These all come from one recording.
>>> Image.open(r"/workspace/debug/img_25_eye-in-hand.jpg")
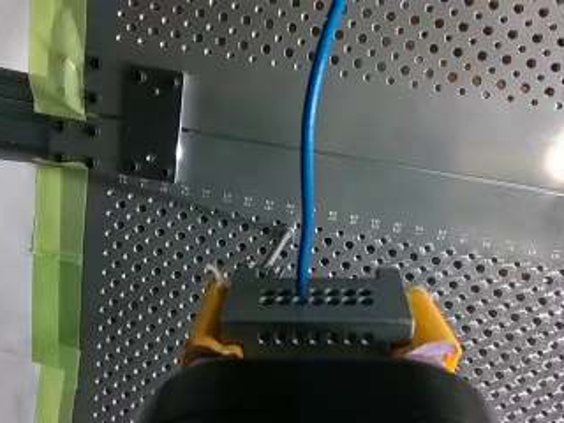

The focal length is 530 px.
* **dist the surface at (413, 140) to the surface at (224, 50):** 182 mm
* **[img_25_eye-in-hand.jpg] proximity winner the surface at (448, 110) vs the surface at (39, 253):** the surface at (448, 110)
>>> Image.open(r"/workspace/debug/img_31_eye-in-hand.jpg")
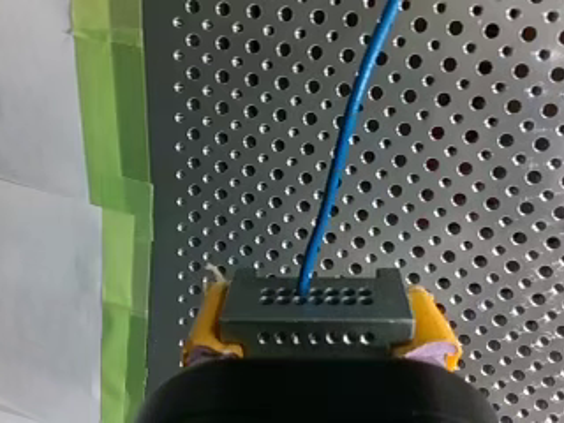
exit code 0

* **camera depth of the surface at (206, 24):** 341 mm
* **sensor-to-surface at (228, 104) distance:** 354 mm
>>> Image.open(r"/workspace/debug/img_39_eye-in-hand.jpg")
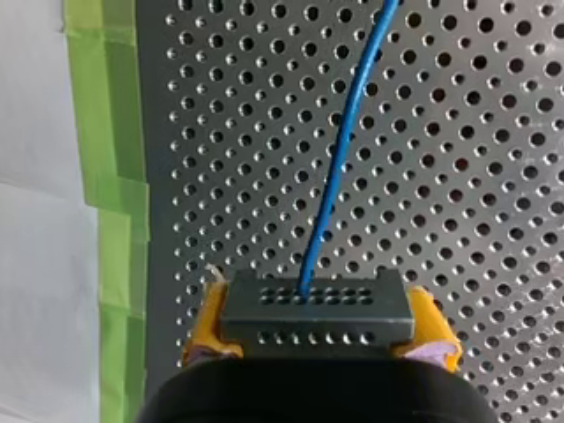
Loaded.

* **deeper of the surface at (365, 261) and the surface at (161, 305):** the surface at (161, 305)
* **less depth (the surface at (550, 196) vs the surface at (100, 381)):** the surface at (550, 196)
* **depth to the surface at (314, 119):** 340 mm
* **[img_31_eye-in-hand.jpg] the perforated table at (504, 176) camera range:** 321 mm
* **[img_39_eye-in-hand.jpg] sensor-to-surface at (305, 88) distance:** 335 mm
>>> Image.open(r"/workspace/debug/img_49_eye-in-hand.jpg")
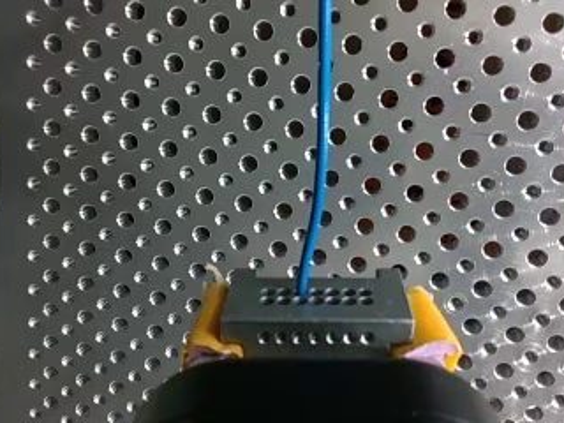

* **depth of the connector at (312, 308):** 113 mm
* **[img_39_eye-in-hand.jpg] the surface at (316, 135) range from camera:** 343 mm
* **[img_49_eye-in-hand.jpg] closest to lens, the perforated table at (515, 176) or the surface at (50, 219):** the perforated table at (515, 176)
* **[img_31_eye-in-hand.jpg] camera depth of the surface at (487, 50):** 302 mm
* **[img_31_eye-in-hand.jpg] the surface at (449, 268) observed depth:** 349 mm
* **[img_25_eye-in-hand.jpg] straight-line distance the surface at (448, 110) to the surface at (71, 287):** 398 mm
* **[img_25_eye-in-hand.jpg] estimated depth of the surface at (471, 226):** 467 mm
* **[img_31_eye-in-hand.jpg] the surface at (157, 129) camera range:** 373 mm
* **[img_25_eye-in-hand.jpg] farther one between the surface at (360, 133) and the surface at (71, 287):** the surface at (71, 287)
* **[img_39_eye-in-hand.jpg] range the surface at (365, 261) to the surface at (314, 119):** 103 mm
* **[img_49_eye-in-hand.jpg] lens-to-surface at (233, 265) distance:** 272 mm
